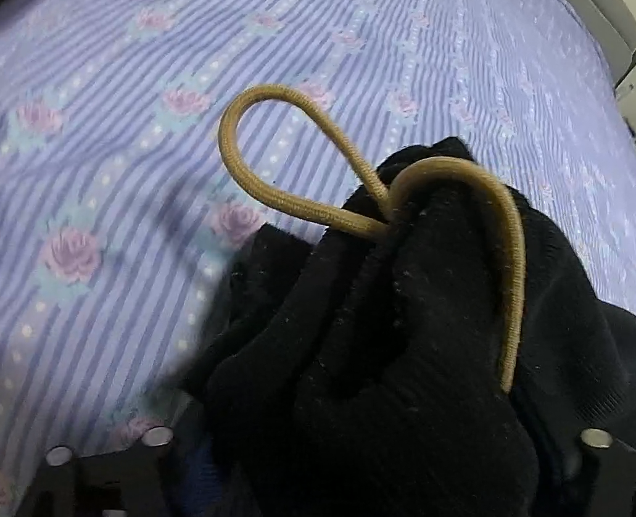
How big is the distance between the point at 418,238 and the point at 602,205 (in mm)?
407

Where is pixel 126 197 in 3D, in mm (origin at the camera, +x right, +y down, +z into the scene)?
(-69, -22, 123)

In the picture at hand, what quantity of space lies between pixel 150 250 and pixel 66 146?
0.057m

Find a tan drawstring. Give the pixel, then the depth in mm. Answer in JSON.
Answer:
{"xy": [258, 190], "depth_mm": 95}

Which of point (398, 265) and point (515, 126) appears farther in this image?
point (515, 126)

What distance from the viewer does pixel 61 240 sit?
0.108 metres

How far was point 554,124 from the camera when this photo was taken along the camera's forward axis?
1.201ft

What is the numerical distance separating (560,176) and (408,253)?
0.317 meters

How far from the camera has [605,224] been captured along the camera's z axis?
1.078 ft

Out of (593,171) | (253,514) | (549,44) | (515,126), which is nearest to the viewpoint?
(253,514)

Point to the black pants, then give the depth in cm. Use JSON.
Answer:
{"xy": [412, 431], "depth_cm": 6.2}

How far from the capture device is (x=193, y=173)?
13.8cm

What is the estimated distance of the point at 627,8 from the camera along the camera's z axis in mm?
1074

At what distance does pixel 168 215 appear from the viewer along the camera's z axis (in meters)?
0.128

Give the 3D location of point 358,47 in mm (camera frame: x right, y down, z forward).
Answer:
(22, -140, 224)

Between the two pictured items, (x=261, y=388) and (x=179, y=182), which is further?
(x=179, y=182)

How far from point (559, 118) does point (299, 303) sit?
47.3 cm

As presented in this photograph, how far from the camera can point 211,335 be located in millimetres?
121

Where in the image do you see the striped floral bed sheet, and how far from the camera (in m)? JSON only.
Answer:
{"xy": [135, 92], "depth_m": 0.139}

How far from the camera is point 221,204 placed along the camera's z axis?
13.8 cm
